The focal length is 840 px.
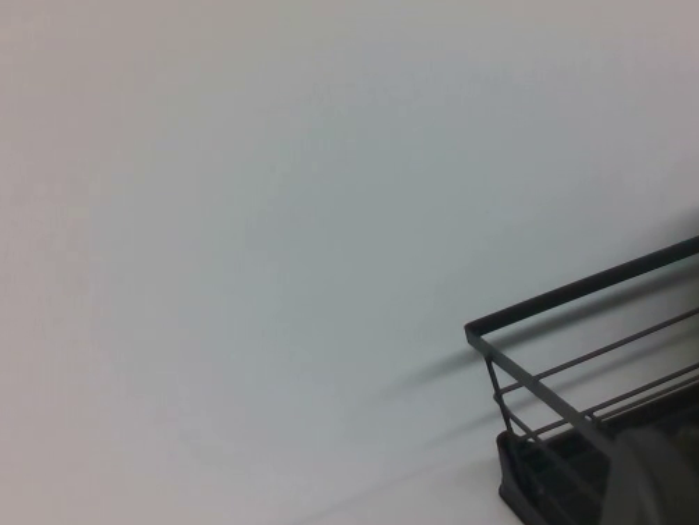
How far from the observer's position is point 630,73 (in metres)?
0.57

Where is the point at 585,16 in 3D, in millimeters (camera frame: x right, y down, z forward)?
(153, -160, 553)

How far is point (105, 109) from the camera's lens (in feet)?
1.58

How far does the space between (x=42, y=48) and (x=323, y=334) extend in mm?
240

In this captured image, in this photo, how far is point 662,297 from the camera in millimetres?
626

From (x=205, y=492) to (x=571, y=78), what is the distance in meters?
0.37

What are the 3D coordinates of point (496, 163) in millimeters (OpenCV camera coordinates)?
(98, -66, 561)

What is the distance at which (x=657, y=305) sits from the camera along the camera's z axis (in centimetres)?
62.6

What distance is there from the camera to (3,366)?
0.50 m

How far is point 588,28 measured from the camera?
556 mm

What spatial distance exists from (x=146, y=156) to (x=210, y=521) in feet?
0.81

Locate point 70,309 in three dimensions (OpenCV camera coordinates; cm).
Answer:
(-16.6, 2.8, 50.2)

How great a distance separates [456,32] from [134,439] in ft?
1.07

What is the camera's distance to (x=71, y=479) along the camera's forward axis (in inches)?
20.79

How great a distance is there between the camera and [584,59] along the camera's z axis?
0.56 m

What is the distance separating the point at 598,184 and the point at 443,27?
0.16 meters

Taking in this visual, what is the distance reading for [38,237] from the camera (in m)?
0.49
